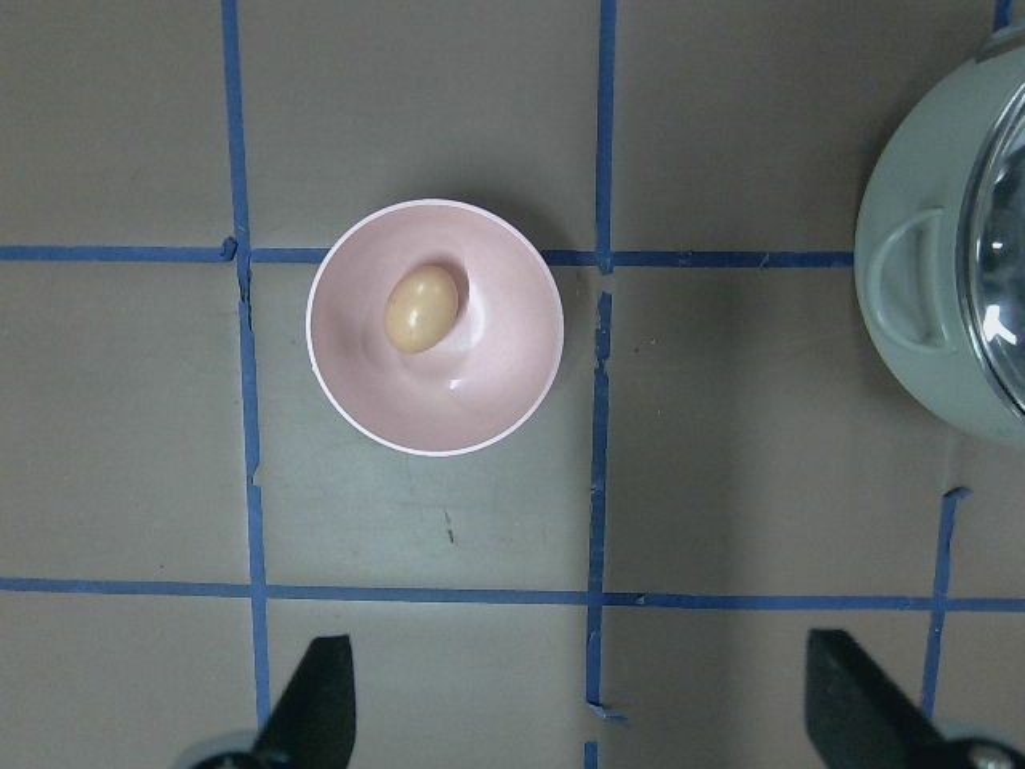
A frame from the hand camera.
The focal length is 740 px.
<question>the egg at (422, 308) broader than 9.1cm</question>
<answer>no</answer>
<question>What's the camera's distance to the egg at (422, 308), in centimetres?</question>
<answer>45.6cm</answer>
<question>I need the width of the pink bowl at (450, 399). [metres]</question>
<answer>0.149m</answer>
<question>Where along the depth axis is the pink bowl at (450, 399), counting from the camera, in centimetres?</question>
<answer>48.2cm</answer>
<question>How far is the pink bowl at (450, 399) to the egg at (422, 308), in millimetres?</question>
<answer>64mm</answer>
